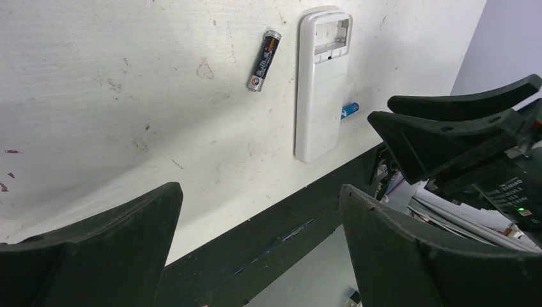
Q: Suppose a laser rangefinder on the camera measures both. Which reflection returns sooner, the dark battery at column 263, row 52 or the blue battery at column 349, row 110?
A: The dark battery.
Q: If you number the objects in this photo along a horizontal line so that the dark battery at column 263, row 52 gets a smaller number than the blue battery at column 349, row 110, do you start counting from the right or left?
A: Left.
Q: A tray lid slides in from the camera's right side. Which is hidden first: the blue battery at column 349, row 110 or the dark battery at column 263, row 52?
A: The blue battery.
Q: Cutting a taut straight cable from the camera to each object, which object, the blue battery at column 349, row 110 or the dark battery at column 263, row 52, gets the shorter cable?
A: The dark battery.
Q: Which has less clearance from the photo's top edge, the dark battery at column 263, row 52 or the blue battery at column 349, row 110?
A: The dark battery.
